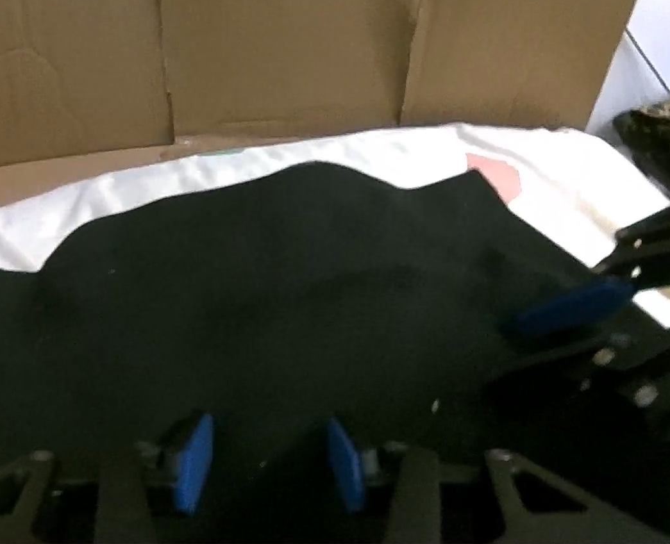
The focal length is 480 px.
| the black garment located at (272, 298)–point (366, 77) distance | 26 centimetres |
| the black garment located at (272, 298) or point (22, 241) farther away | Point (22, 241) |
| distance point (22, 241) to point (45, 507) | 24 centimetres |
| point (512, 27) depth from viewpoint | 34 centimetres |
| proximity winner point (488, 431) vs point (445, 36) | Point (488, 431) |
